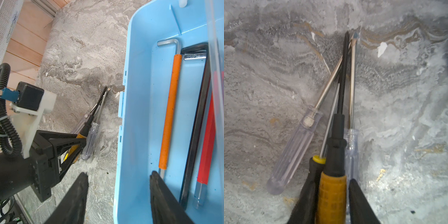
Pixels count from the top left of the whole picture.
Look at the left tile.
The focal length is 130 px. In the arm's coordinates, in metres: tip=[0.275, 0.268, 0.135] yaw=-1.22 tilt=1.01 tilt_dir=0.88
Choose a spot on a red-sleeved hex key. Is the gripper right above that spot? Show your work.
Red-sleeved hex key: pixel (207, 140)
Going straight down, the gripper lands at: (167, 168)
Error right in the image ≈ 0.051 m
Error up in the image ≈ 0.030 m
Image right, in the arm's axes = (cos(yaw), sin(yaw)) = (cos(-1.22), sin(-1.22)) = (0.344, -0.939)
Image up, in the arm's axes = (-sin(yaw), cos(yaw)) = (0.939, 0.344)
Move = error right × image right + error up × image up = 0.051 × (0.344, -0.939) + 0.030 × (0.939, 0.344) = (0.046, -0.038) m
New position = tip + move = (0.275, 0.268) + (0.046, -0.038) = (0.321, 0.230) m
Length of the move = √(0.046² + (-0.038)²) = 0.060 m
Lined up (within 0.02 m)? 0.060 ≥ 0.02, so no
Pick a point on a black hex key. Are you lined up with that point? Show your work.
Black hex key: pixel (197, 130)
Going straight down, the gripper lands at: (167, 168)
Error right in the image ≈ 0.043 m
Error up in the image ≈ 0.042 m
Image right, in the arm's axes = (cos(yaw), sin(yaw)) = (cos(-1.22), sin(-1.22)) = (0.344, -0.939)
Image up, in the arm's axes = (-sin(yaw), cos(yaw)) = (0.939, 0.344)
Move = error right × image right + error up × image up = 0.043 × (0.344, -0.939) + 0.042 × (0.939, 0.344) = (0.054, -0.026) m
New position = tip + move = (0.275, 0.268) + (0.054, -0.026) = (0.329, 0.242) m
Length of the move = √(0.054² + (-0.026)²) = 0.060 m
Lined up (within 0.02 m)? 0.060 ≥ 0.02, so no
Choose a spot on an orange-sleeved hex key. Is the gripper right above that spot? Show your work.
Orange-sleeved hex key: pixel (169, 113)
Going straight down, the gripper lands at: (167, 168)
Error right in the image ≈ 0.014 m
Error up in the image ≈ 0.066 m
Image right, in the arm's axes = (cos(yaw), sin(yaw)) = (cos(-1.22), sin(-1.22)) = (0.344, -0.939)
Image up, in the arm's axes = (-sin(yaw), cos(yaw)) = (0.939, 0.344)
Move = error right × image right + error up × image up = 0.014 × (0.344, -0.939) + 0.066 × (0.939, 0.344) = (0.067, 0.010) m
New position = tip + move = (0.275, 0.268) + (0.067, 0.010) = (0.342, 0.278) m
Length of the move = √(0.067² + 0.010²) = 0.068 m
Lined up (within 0.02 m)? 0.068 ≥ 0.02, so no
